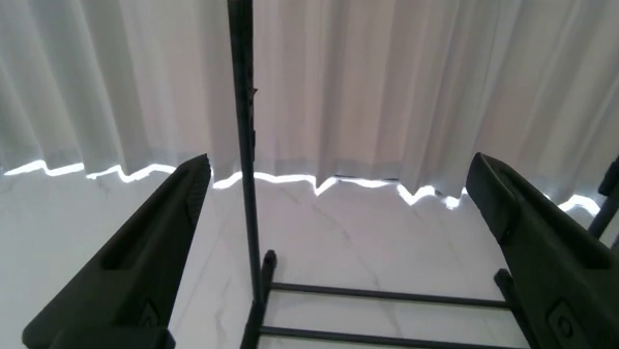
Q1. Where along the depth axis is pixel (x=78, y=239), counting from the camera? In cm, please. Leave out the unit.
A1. 112.2

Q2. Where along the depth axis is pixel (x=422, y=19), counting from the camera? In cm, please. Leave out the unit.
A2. 111.1

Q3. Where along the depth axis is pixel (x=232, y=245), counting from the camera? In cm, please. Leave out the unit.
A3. 111.9

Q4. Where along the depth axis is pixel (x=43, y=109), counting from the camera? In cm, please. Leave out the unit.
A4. 132.2

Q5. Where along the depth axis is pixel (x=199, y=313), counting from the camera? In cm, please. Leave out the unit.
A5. 90.2

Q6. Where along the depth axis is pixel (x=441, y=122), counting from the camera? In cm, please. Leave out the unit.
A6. 125.9

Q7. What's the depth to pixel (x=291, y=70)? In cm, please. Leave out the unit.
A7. 121.7

